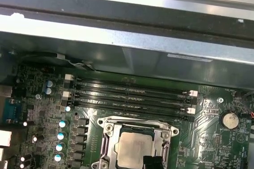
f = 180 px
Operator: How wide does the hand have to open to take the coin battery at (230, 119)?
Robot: 2.3 cm
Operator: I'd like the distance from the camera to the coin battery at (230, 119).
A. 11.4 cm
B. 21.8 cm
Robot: B. 21.8 cm
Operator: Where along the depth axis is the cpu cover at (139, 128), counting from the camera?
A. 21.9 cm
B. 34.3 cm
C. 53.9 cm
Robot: A. 21.9 cm
